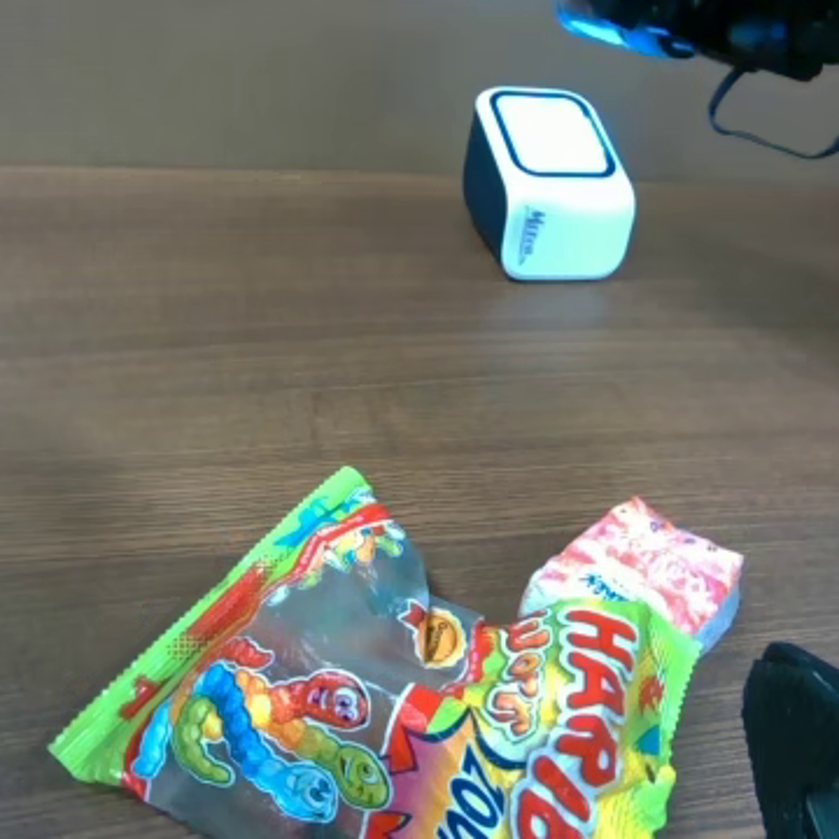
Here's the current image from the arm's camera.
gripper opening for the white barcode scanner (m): 0.110
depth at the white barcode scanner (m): 0.466
